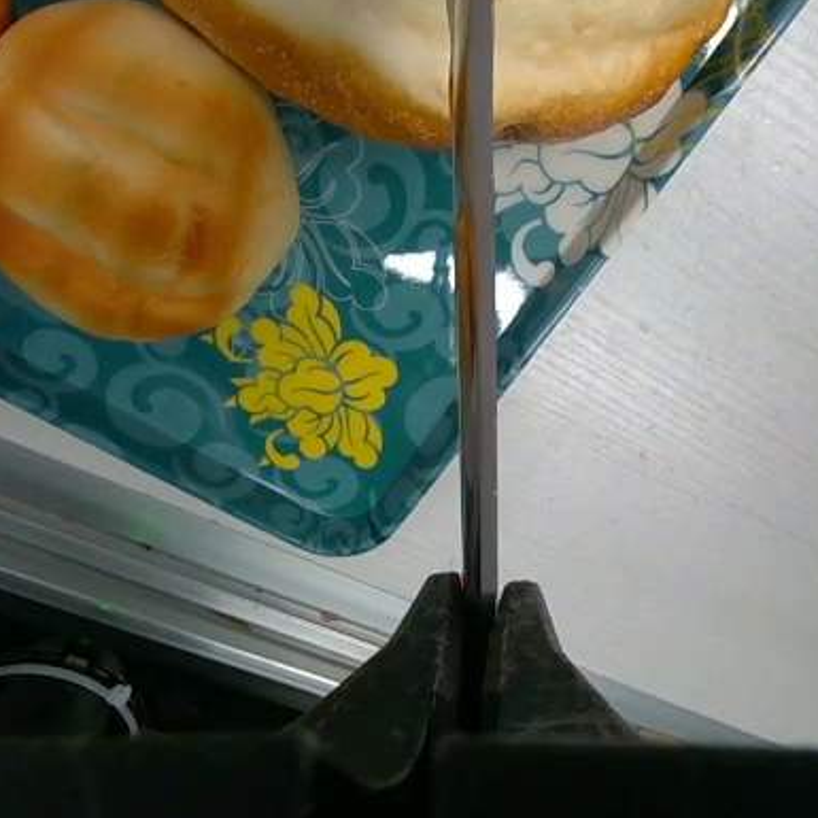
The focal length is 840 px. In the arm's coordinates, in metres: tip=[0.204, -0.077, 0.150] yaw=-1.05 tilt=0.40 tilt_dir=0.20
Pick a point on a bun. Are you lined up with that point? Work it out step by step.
Bun: at (128, 162)
Spot straight below the gripper: (452, 352)
Gap right in the image ≈ -0.074 m
Gap up in the image ≈ 0.063 m
Image right, in the arm's axes = (cos(yaw), sin(yaw)) = (cos(-1.05), sin(-1.05)) = (0.498, -0.867)
Image up, in the arm's axes = (-sin(yaw), cos(yaw)) = (0.867, 0.498)
Move = gap right · image right + gap up · image up = -0.074 · (0.498, -0.867) + 0.063 · (0.867, 0.498) = (0.018, 0.096) m
Target = tip + move = (0.204, -0.077) + (0.018, 0.096) = (0.222, 0.019) m
Distance to move = √(0.018² + 0.096²) = 0.098 m
Lined up (within 0.02 m)? 0.098 ≥ 0.02, so no
